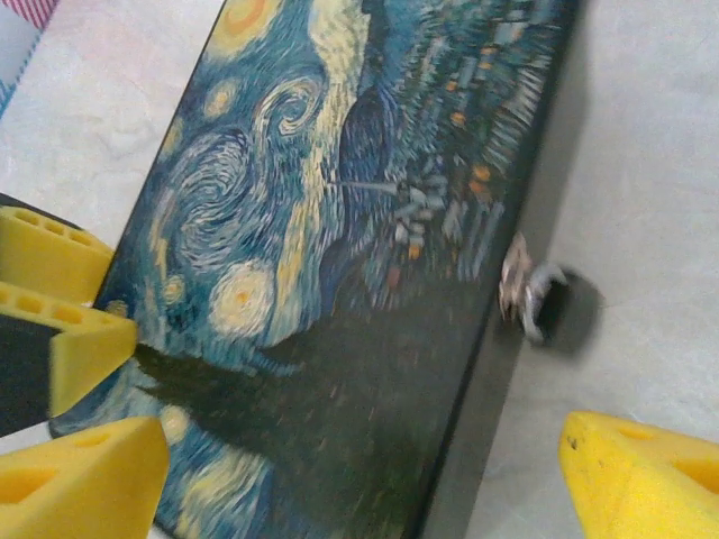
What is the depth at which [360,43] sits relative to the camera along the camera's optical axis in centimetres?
16.6

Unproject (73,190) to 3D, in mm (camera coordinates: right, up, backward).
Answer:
(-264, 76, -411)

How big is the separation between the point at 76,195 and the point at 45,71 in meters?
0.229

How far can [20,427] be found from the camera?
15.0cm

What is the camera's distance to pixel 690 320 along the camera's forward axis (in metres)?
0.172

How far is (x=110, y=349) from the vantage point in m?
0.169

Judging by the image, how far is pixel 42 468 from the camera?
7.1 centimetres

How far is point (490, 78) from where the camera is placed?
136 mm

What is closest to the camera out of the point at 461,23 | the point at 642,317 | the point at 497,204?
the point at 497,204

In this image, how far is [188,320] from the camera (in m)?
0.174

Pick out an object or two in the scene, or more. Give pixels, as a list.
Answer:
- small silvery padlock (533, 294)

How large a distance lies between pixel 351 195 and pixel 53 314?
0.376 feet

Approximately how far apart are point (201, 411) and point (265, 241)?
0.066 metres

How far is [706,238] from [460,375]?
0.442 ft

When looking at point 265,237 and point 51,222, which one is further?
point 51,222

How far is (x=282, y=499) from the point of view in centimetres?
13.4

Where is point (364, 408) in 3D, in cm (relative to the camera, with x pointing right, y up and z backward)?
(0.3, -4.0, -12.9)
